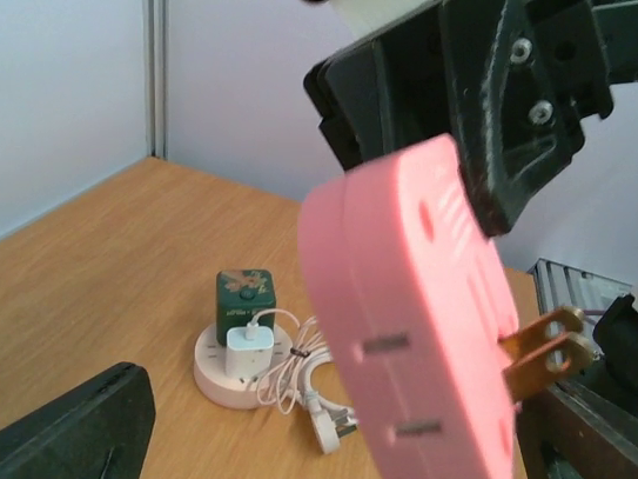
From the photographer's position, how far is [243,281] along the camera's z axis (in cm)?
47.1

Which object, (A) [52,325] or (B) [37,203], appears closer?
(A) [52,325]

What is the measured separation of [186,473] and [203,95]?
0.617 metres

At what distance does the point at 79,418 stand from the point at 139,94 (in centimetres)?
81.5

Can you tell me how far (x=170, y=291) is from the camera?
0.569m

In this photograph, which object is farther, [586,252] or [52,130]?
[586,252]

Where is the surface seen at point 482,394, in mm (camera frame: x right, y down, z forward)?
(23, 22, 66)

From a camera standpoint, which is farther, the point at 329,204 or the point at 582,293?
the point at 582,293

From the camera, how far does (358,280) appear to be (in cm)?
6.0

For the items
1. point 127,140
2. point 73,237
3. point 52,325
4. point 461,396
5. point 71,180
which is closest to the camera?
point 461,396

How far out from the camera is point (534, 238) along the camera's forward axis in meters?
0.759

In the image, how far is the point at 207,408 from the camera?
1.458 feet

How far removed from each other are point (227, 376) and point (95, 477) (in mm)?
373

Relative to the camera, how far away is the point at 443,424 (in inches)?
2.37

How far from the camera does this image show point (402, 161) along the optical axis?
6.6 cm

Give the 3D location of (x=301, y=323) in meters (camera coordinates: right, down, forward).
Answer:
(-0.021, 0.101, 0.561)

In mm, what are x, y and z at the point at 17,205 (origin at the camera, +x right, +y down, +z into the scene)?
(-406, -46, 624)

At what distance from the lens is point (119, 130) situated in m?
0.774

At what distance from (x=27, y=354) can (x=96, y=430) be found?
46.0 centimetres

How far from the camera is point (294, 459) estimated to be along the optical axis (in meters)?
0.417

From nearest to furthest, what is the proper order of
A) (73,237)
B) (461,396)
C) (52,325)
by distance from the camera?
1. (461,396)
2. (52,325)
3. (73,237)

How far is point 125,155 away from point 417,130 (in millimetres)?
757

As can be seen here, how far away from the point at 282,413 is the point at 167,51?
63.5 centimetres
